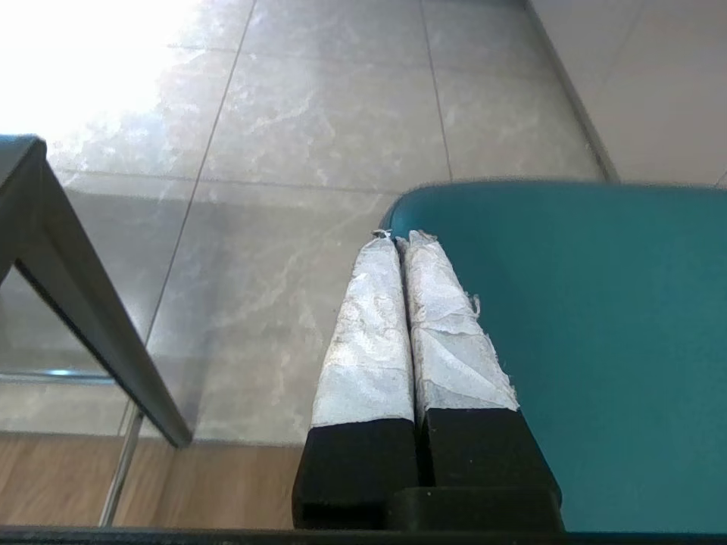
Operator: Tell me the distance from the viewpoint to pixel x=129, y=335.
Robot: 0.510 m
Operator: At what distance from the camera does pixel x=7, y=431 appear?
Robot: 0.756 m
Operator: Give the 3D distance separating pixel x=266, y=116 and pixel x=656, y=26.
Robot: 0.931 m
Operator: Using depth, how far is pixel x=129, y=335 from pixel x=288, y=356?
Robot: 0.413 m
